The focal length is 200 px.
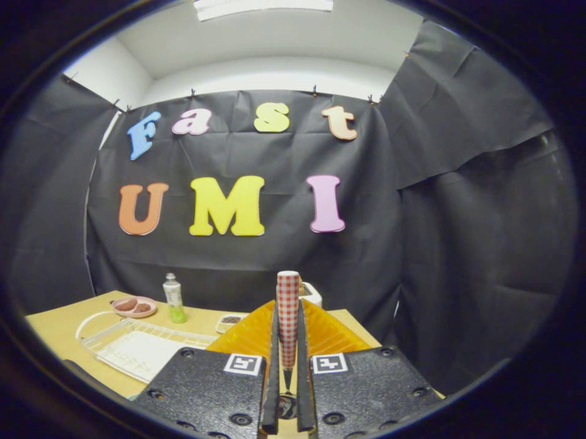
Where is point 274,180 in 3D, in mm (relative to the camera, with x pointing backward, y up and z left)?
(-881, 203, 81)

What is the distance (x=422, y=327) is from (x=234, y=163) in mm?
1222

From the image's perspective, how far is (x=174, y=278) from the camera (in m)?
0.540

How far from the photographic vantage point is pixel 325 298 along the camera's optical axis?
83.1cm

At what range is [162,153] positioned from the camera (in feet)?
2.619

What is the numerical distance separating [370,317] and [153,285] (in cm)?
109.9

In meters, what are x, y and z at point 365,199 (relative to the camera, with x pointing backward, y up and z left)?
(-0.934, 0.118, -0.361)

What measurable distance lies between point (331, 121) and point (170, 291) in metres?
1.194

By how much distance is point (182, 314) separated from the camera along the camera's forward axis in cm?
51.8

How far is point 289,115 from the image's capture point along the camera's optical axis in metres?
0.944

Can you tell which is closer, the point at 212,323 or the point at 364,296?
the point at 212,323

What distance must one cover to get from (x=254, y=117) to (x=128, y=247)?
3.321 ft

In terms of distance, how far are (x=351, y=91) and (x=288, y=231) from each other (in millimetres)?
1198

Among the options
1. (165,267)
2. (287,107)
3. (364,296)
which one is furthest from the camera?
(287,107)

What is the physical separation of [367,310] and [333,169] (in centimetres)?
81.9

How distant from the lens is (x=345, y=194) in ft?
2.955

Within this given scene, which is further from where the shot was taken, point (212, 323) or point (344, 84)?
point (344, 84)

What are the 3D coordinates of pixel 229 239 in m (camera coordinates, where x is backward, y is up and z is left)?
(-0.813, -0.097, 0.274)

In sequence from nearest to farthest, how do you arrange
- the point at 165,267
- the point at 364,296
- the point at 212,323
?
the point at 212,323 < the point at 165,267 < the point at 364,296

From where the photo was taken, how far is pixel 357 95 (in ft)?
3.439

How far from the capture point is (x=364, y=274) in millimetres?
863

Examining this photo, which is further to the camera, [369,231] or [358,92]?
[358,92]

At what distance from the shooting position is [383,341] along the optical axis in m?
0.827
